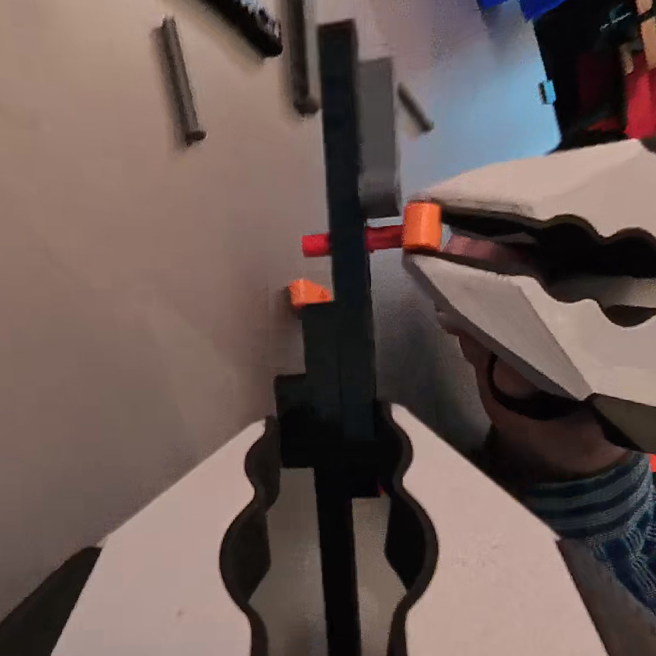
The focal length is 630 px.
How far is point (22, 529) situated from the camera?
11.6 centimetres

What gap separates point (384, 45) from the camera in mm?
340

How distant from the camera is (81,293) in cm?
14.7

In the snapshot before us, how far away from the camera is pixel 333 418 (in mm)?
145

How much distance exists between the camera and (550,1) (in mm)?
491

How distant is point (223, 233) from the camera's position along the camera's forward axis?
0.642 ft

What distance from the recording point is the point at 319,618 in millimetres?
180

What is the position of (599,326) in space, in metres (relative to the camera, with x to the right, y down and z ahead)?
(0.069, 0.003, 0.162)

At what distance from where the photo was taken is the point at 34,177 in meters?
0.15

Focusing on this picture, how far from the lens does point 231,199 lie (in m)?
0.20
